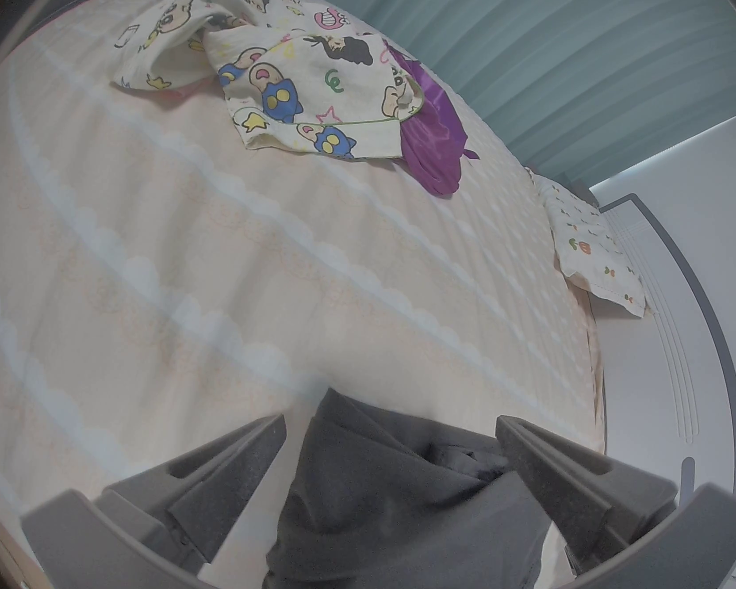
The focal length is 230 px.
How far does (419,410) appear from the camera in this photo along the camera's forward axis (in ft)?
0.475

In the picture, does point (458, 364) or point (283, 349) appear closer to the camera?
point (283, 349)

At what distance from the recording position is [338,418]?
10.8 cm

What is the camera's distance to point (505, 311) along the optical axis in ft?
0.834

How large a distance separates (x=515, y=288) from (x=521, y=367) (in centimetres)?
11.7

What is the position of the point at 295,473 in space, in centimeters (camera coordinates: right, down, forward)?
(-3.9, 8.9, 9.4)

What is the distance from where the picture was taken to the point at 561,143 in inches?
36.65

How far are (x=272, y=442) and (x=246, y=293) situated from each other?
75mm

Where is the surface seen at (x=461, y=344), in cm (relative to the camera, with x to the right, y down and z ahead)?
(8.2, 4.4, 19.0)

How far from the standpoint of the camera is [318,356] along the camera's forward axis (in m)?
0.125

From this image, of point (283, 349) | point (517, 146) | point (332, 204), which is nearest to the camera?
point (283, 349)

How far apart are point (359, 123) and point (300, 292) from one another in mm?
175

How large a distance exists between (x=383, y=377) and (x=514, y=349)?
0.193 metres

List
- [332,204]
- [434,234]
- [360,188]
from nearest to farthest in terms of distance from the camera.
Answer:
[332,204] → [360,188] → [434,234]

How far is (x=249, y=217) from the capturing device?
0.131 m

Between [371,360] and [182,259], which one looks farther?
[371,360]

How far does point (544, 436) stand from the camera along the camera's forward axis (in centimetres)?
5.6

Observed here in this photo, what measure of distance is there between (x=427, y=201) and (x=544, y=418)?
32.9 cm

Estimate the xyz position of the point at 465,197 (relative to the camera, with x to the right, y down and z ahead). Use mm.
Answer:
(140, -144, 306)

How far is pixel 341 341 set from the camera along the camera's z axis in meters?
0.135

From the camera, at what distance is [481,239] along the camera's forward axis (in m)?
0.284

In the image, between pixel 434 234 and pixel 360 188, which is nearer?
pixel 360 188

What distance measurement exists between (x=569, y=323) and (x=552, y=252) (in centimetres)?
21.2
